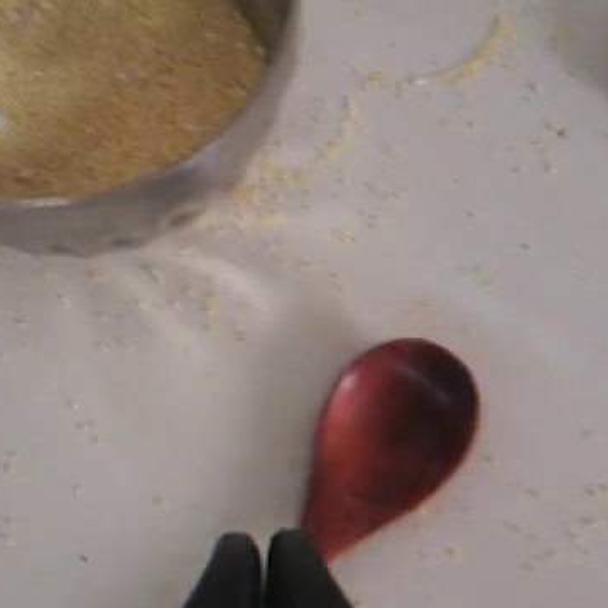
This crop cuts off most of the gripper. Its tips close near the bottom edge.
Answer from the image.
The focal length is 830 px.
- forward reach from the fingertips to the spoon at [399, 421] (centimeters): 12.8
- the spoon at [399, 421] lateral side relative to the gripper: right
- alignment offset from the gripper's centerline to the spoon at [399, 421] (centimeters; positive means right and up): (4.1, -2.9)
